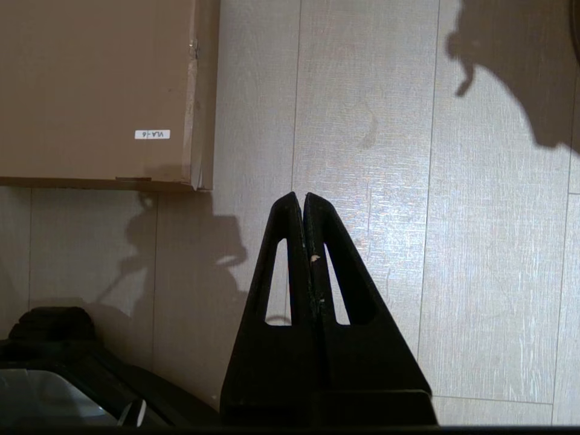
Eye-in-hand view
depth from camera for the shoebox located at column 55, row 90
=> 44.3 centimetres
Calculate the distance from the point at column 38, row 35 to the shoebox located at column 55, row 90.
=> 7.2 centimetres
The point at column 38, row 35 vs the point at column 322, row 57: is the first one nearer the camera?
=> yes
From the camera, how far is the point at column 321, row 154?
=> 57.4 centimetres
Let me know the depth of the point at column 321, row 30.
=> 58.8 centimetres
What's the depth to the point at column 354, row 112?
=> 57.5 centimetres
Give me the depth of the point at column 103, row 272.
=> 59.2 centimetres
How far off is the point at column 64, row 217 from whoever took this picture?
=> 59.1 centimetres
